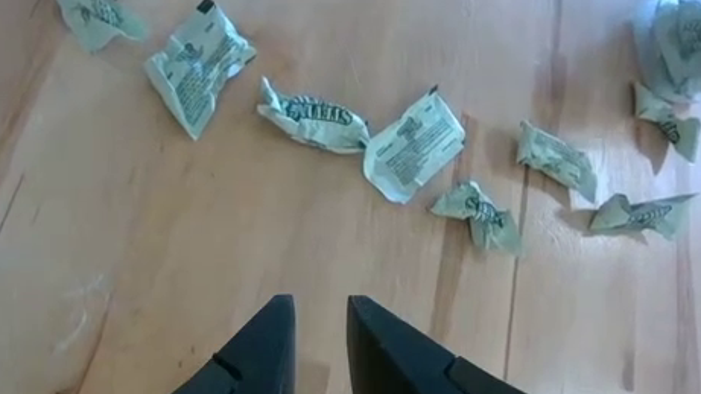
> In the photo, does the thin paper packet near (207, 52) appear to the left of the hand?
yes
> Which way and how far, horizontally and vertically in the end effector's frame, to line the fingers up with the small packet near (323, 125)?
0.5 centimetres to the right, 2.7 centimetres up
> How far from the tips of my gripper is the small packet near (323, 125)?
11.6 centimetres
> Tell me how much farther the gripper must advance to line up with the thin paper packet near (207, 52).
11.5 centimetres
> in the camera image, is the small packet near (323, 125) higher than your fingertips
yes
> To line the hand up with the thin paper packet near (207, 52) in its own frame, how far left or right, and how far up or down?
4.2 centimetres to the left, 5.5 centimetres up
